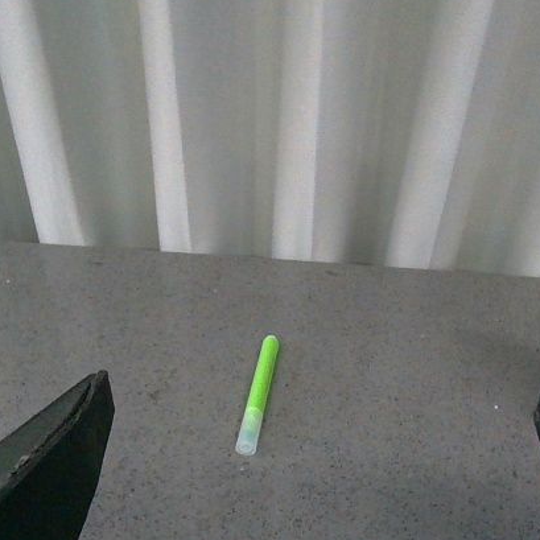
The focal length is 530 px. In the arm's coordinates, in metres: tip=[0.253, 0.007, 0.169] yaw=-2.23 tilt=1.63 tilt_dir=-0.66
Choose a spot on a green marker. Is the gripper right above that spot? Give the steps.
Green marker: at (252, 419)
Spot straight below the gripper: below the image
Offset right in the image: about -0.016 m
Offset up in the image: about 0.247 m
Image right, in the arm's axes = (cos(yaw), sin(yaw)) = (cos(-2.23), sin(-2.23)) = (-0.612, -0.790)
Image up, in the arm's axes = (-sin(yaw), cos(yaw)) = (0.790, -0.612)
Move = offset right * image right + offset up * image up = -0.016 * (-0.612, -0.790) + 0.247 * (0.790, -0.612) = (0.205, -0.139) m
Goal = tip + move = (0.253, 0.007) + (0.205, -0.139) = (0.458, -0.132) m
Distance to move = sqrt(0.205^2 + (-0.139)^2) = 0.248 m
Lined up (within 0.02 m)? 0.248 >= 0.02, so no
